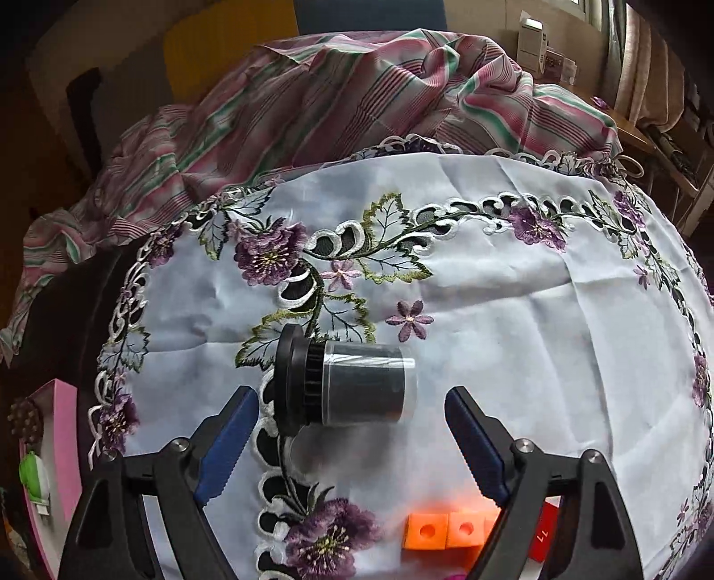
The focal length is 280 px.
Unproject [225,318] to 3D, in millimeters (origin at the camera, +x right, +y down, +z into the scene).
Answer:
(-92, 5, 186)

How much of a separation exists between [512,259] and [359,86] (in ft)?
0.91

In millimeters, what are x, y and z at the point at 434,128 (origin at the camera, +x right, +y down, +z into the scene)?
(99, -217, 261)

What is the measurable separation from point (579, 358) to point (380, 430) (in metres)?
0.15

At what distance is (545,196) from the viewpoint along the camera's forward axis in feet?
0.68

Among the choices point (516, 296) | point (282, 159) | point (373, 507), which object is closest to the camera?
point (373, 507)

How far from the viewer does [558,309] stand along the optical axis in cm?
15.9

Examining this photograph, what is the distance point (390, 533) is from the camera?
0.11 meters

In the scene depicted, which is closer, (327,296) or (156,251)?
(327,296)

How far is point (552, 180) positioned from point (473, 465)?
29.6 centimetres

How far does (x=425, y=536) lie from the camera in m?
0.10

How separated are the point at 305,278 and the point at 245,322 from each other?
0.05 m

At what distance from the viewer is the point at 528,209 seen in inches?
7.94

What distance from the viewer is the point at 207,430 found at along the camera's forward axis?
0.08 metres

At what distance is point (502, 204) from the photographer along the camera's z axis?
0.21m

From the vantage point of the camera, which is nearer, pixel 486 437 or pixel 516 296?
pixel 486 437

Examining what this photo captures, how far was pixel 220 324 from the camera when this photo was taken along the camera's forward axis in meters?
0.18

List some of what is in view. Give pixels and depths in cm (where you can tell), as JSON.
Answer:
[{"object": "striped blanket", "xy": [357, 97], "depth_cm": 26.8}, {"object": "black jar", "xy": [352, 386], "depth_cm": 11.8}, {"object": "red block", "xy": [542, 540]}, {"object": "embroidered tablecloth", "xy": [513, 312], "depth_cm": 16.4}]
